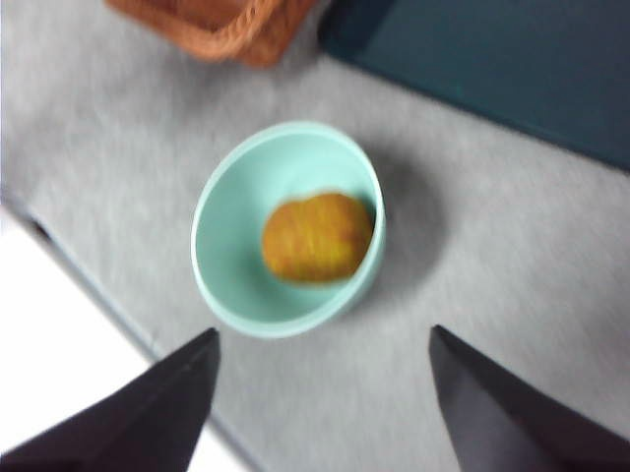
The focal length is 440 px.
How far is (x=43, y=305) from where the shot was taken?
1.256 feet

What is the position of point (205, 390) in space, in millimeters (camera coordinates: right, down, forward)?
(-29, 38, 109)

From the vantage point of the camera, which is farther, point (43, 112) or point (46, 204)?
point (43, 112)

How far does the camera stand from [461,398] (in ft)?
0.324

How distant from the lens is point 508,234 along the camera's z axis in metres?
0.253

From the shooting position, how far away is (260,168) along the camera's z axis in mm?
288

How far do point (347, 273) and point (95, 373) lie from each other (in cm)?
22.4

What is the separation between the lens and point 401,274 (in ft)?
0.888

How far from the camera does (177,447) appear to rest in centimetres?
9.6

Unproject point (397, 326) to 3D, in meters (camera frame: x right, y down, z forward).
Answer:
(0.044, 0.055, 0.263)

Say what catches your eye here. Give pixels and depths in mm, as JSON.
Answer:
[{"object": "yellow-brown fruit", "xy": [317, 237], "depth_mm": 244}, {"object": "bowl", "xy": [221, 256], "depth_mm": 281}]

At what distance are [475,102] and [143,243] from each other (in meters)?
0.269

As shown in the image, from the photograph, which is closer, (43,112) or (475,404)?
(475,404)

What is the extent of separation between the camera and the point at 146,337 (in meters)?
0.332

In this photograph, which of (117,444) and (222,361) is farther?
(222,361)

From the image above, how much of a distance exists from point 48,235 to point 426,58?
36.4cm

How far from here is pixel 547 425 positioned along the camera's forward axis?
2.93 inches

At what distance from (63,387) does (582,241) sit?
0.376m
